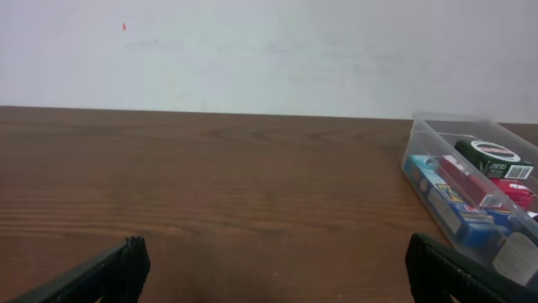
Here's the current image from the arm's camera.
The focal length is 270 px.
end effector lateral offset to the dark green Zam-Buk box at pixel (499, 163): 28 centimetres to the right
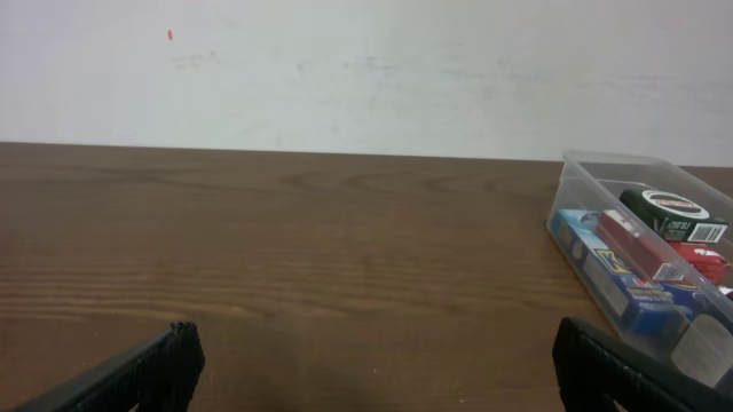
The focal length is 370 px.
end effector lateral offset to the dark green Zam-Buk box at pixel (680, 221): 28 centimetres to the right
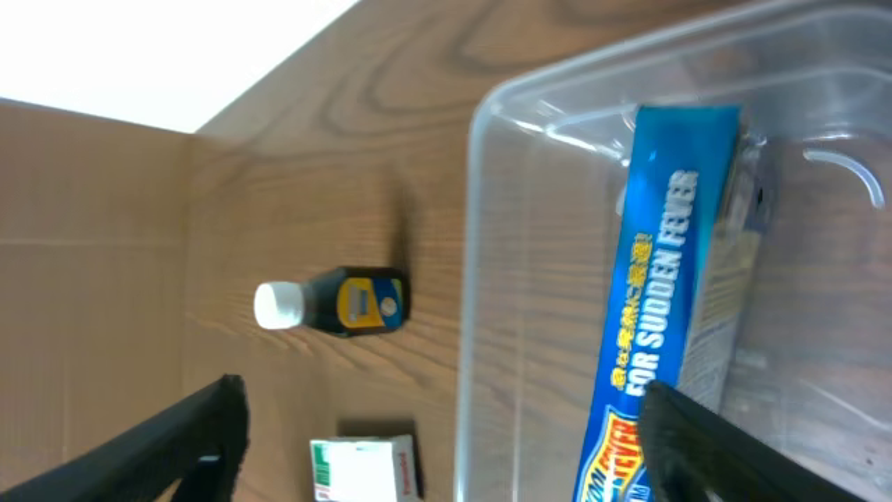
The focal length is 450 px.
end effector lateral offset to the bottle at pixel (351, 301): 7 centimetres to the left
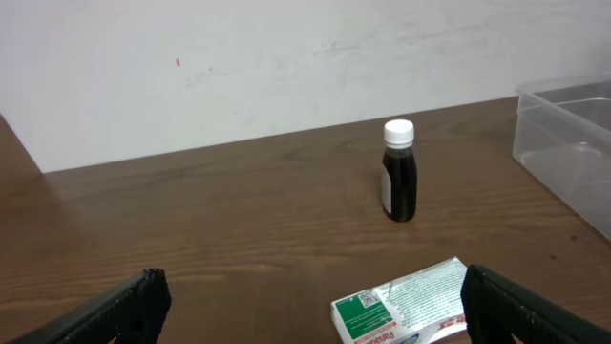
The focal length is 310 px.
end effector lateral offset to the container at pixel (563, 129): 27 centimetres to the right
